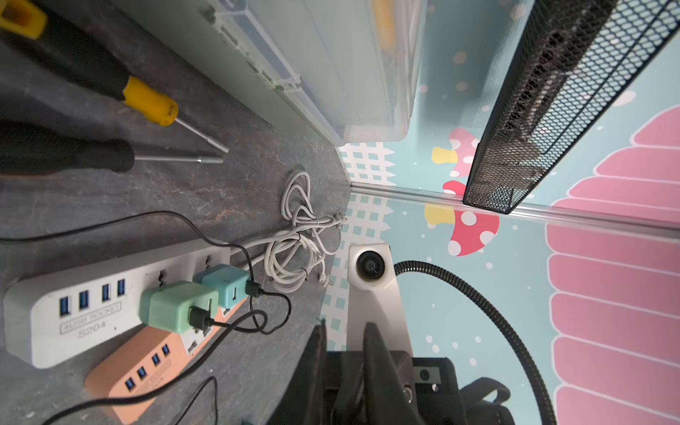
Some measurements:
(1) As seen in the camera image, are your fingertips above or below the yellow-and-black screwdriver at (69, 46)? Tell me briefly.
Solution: In the camera image, the fingertips are below the yellow-and-black screwdriver at (69, 46).
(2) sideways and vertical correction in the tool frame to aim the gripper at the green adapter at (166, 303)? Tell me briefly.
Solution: Move 14.2 cm left and 6.3 cm down.
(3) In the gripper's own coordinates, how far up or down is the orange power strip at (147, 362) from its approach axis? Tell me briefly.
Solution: Shift 12.5 cm down.
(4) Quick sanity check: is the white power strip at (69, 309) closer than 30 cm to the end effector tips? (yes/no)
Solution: Yes.
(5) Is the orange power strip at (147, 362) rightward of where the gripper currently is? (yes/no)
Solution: No.
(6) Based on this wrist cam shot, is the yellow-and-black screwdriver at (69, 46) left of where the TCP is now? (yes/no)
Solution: Yes.
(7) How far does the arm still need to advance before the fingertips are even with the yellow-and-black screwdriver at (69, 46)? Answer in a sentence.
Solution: The remaining forward travel before the fingers are even with the yellow-and-black screwdriver at (69, 46) is 10.7 cm.
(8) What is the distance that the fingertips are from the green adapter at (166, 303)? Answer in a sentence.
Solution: The distance from the fingertips to the green adapter at (166, 303) is 17.2 cm.
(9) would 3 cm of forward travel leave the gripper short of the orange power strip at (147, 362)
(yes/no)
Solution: Yes.
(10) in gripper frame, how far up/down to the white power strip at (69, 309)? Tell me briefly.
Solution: It's 4.1 cm down in the gripper's frame.
